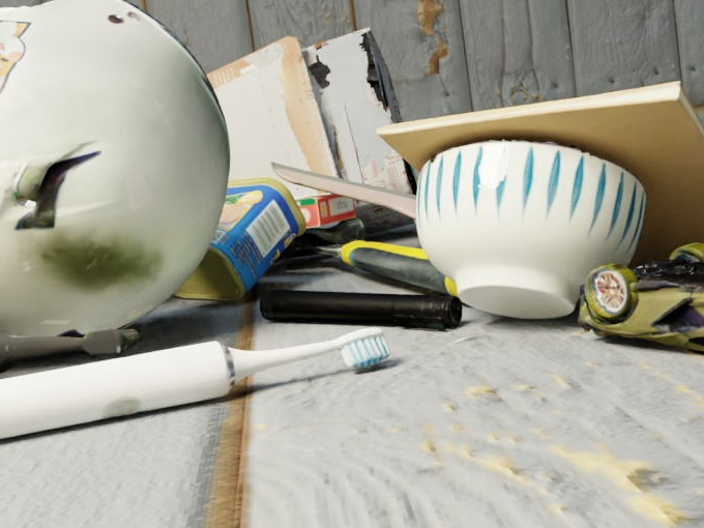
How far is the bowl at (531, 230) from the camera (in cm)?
49.9
